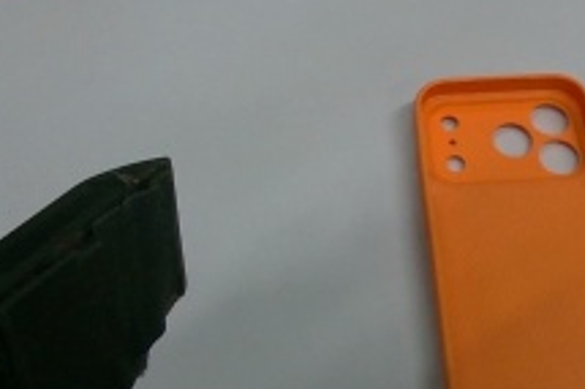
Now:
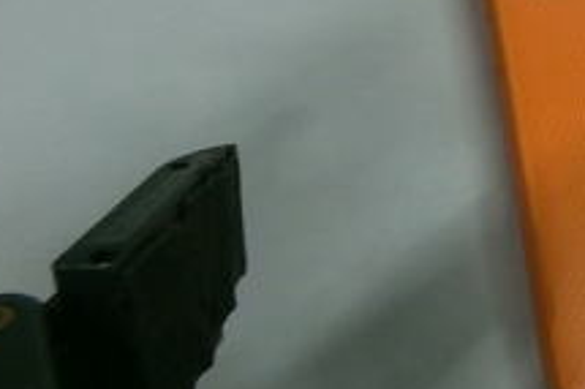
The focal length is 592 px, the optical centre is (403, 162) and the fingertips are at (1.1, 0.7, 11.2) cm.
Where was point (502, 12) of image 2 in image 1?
[430, 198]
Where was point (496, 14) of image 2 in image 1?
[426, 200]
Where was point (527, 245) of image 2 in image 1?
[442, 351]
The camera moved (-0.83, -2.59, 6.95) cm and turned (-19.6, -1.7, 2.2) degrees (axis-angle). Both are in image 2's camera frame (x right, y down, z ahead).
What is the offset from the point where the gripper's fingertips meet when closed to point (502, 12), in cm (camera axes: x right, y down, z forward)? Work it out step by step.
Same point in image 1: (430, 198)
Lens distortion: small
With the camera's turn undone = (430, 198) rotated by (19.6, 1.7, -2.2) degrees = (447, -11)
Parallax in x = 447 - 502 = -55 px
Pixels from centre = 447 - 403 = 44 px
Depth = (focal length · move right - pixels from centre · move ahead) / parallax = (592 · (-0.83) - 44 · 6.95) / (-55) = (-491.36 - 305.8) / (-55) = -797.16 / (-55) = 14.5 cm
Right of the camera = (x - centre x) · depth / focal length = (502 - 403) · 14.5 / 592 = 2.4 cm
Down from the camera = (y - centre y) · depth / focal length = (12 - 162) · 14.5 / 592 = -3.7 cm
From the fingertips = (right, down, depth) - fingertips = (2.4, -3.7, 14.5) - (1.1, 0.7, 11.2) = (1.3, -4.4, 3.3) cm
Between the fingers? no
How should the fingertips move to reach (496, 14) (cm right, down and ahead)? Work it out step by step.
Same point in image 1: (426, 200)
Lens distortion: small
With the camera's turn undone = (426, 200) rotated by (19.6, 1.7, -2.2) degrees = (442, -8)
Parallax in x = 442 - 496 = -54 px
Pixels from centre = 442 - 403 = 39 px
Depth = (focal length · move right - pixels from centre · move ahead) / parallax = (592 · (-0.83) - 39 · 6.95) / (-54) = (-491.36 - 271.05) / (-54) = -762.41 / (-54) = 14.1 cm
Right of the camera = (x - centre x) · depth / focal length = (496 - 403) · 14.1 / 592 = 2.2 cm
Down from the camera = (y - centre y) · depth / focal length = (14 - 162) · 14.1 / 592 = -3.5 cm
From the fingertips = (right, down, depth) - fingertips = (2.2, -3.5, 14.1) - (1.1, 0.7, 11.2) = (1.1, -4.2, 2.9) cm
Between the fingers? no
